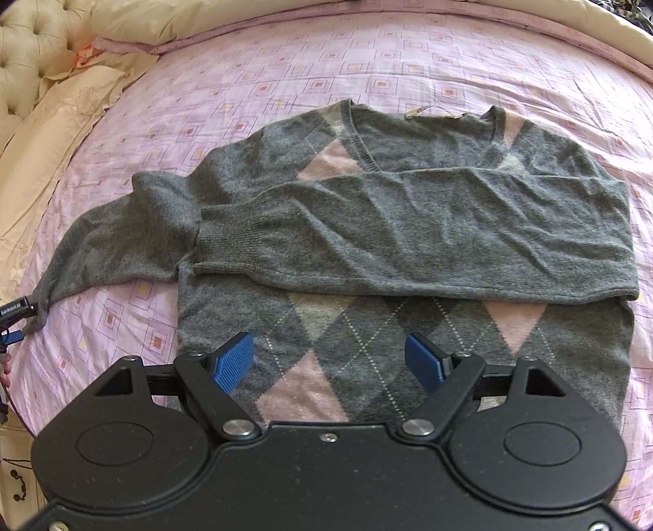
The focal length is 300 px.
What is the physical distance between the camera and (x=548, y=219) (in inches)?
8.32

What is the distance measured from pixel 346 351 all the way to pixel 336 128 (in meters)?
0.215

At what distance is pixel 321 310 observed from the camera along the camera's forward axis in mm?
220

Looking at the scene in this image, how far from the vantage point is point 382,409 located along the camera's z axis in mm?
185

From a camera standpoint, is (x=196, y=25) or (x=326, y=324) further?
(x=196, y=25)

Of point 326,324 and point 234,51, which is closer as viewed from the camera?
point 326,324

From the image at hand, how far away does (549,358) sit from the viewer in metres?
0.174

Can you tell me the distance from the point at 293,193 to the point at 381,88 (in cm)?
18.4

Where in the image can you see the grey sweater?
[408,326]

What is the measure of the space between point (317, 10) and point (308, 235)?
526 mm

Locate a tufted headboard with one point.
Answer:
[37,48]

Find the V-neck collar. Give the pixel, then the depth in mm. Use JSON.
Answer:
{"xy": [367, 139], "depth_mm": 277}

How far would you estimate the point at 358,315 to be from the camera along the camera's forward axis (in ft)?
0.703

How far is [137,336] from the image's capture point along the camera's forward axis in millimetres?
246

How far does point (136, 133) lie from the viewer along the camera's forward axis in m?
0.390

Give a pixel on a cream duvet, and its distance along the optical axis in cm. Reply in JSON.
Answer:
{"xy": [228, 16], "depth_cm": 46.2}

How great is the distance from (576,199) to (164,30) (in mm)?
853

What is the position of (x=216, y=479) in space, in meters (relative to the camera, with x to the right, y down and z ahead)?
(-0.020, 0.037, 0.041)

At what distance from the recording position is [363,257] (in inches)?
8.92

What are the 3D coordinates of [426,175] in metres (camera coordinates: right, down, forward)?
(0.082, -0.080, 0.246)

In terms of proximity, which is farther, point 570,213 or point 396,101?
point 396,101
